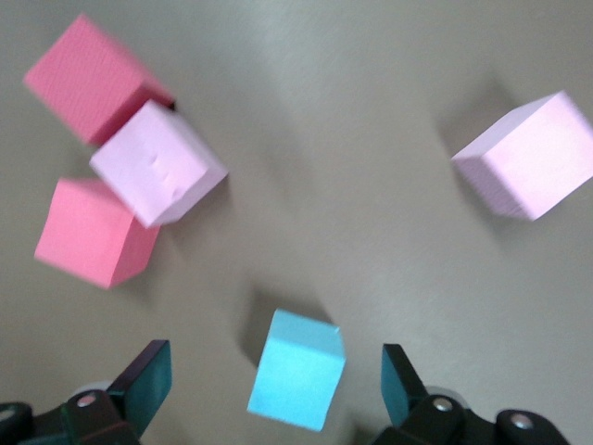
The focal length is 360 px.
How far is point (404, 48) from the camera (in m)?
0.29
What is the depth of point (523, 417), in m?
0.10
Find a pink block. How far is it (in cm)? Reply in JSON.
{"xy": [89, 79], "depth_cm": 24.2}
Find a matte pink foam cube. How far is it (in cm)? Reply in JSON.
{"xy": [532, 158], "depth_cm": 23.9}
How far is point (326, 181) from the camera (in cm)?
30.5
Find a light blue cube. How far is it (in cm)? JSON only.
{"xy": [303, 356], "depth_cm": 26.3}
